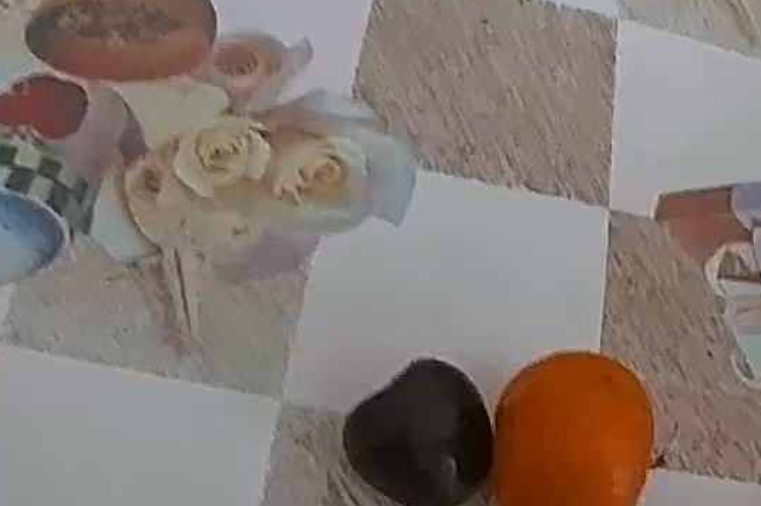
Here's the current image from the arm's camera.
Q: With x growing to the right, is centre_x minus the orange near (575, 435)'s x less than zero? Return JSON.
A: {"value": "yes"}
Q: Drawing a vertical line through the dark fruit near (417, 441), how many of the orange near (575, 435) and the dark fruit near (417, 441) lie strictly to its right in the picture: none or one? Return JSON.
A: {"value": "one"}
